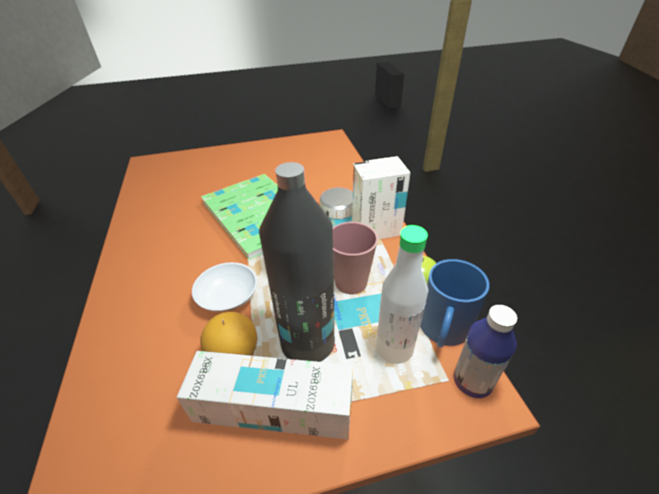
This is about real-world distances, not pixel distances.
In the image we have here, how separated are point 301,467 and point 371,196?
454mm

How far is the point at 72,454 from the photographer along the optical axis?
478 mm

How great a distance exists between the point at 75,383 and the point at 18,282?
1.80m

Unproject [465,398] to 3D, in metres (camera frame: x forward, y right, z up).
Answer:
(0.522, 0.192, -0.213)

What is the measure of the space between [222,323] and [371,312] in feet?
0.81

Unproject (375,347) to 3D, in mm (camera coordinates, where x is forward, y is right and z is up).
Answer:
(583, 72, -159)

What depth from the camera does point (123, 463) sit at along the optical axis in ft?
1.54

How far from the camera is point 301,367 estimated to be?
1.580 ft

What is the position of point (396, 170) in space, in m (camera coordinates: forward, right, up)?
(0.692, 0.125, 0.144)

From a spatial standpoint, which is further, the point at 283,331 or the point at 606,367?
the point at 606,367

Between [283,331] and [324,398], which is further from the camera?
[283,331]

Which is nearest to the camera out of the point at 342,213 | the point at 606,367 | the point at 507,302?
the point at 342,213

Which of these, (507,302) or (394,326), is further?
(507,302)

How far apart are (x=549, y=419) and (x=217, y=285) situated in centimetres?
130.0

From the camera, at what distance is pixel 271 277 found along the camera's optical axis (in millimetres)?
454

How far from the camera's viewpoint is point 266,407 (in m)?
0.45

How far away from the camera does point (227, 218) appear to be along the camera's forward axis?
81.4 cm

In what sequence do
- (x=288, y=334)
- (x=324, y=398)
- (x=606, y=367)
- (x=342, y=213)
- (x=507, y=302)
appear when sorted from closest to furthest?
(x=324, y=398), (x=288, y=334), (x=342, y=213), (x=606, y=367), (x=507, y=302)

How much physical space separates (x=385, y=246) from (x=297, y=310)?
1.111ft

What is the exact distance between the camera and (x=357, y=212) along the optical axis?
2.478 feet

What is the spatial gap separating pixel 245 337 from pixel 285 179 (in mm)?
260

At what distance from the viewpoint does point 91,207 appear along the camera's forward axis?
7.789 ft

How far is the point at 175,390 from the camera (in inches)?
21.26
